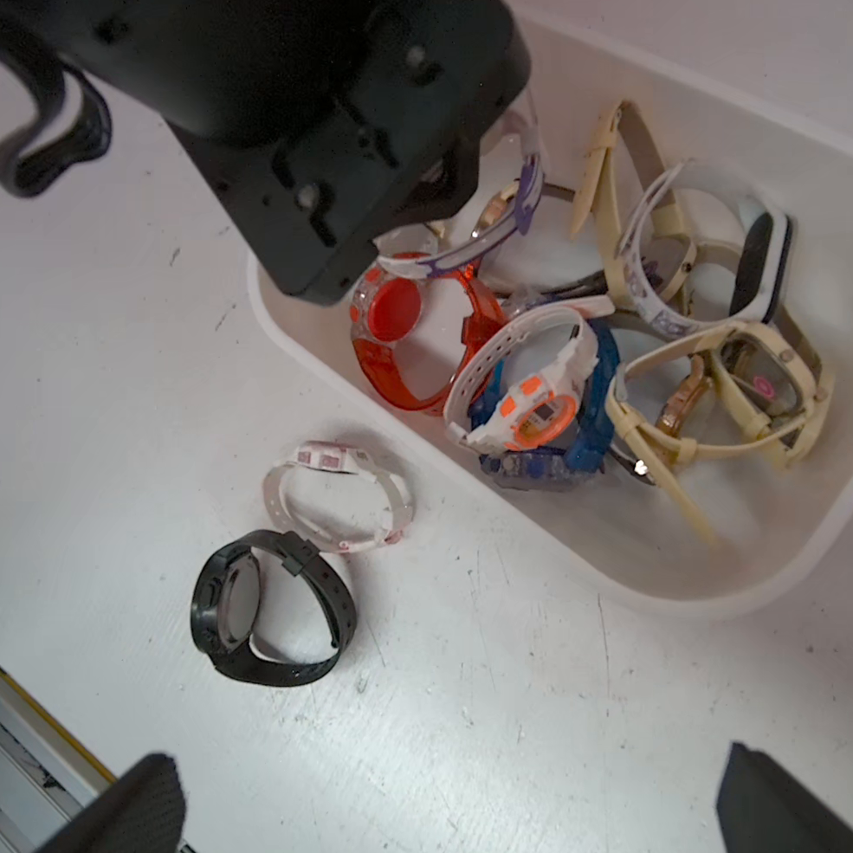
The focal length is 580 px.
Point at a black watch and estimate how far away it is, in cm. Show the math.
Location: (229, 578)
Opposite edges: (219, 550), (320, 676)
Size in the image = sqrt((320 - 219)^2 + (676 - 550)^2) = 161 px
Physical size ≈ 7.1 cm
Distance = focal length * physical size / size in the image = 580 * 7.1 / 161 = 25.6 cm
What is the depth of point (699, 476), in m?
0.247
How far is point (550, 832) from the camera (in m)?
0.234
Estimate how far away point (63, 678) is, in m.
0.304
